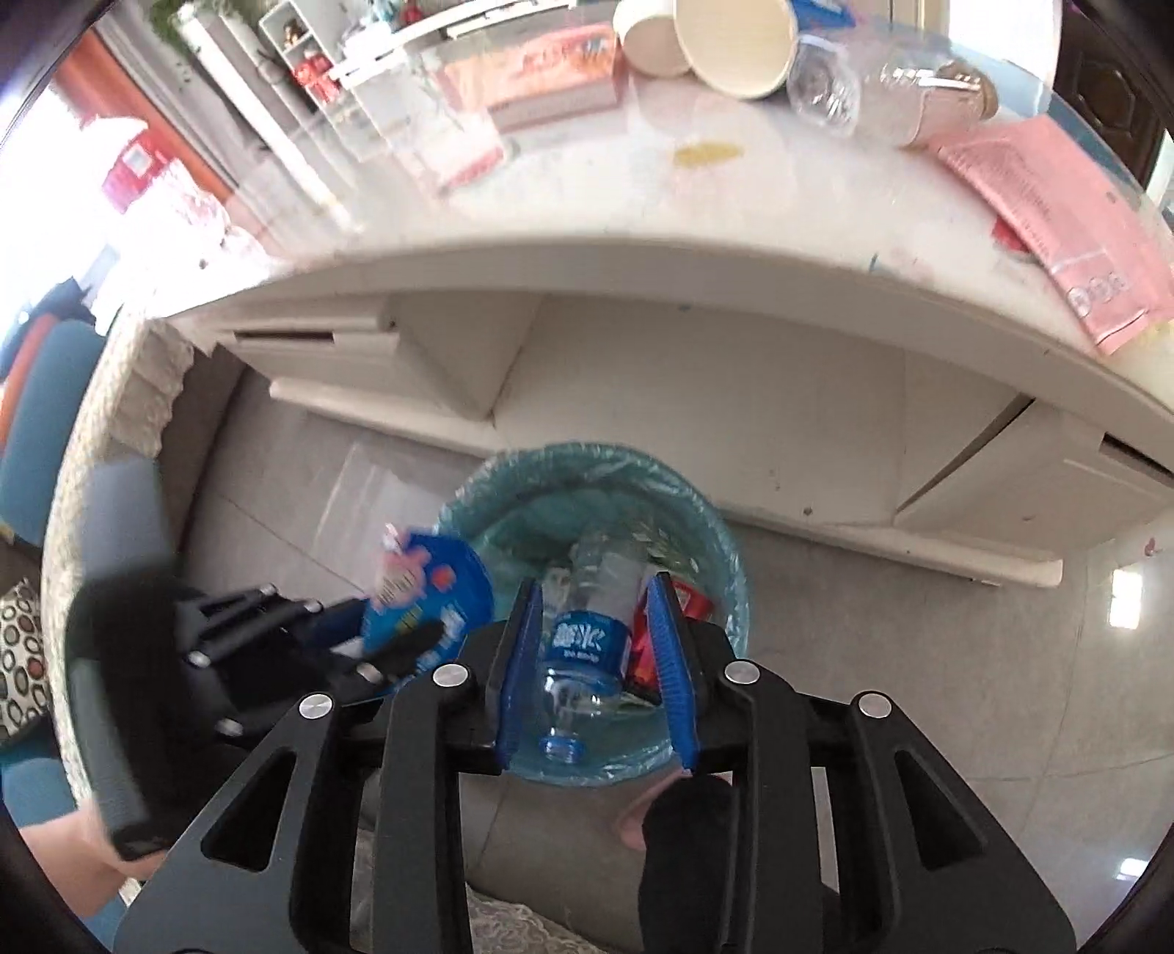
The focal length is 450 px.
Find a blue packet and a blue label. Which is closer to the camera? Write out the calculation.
Blue packet: at (405, 594), depth ~ 17.6 cm
Blue label: at (588, 637), depth ~ 31.2 cm
Comparison: 17.6 < 31.2
Closer to the camera: blue packet
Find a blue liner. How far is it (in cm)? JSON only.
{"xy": [527, 505], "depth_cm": 38.0}
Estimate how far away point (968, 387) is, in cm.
25.5
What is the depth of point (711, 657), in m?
0.086
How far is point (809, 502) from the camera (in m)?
0.438
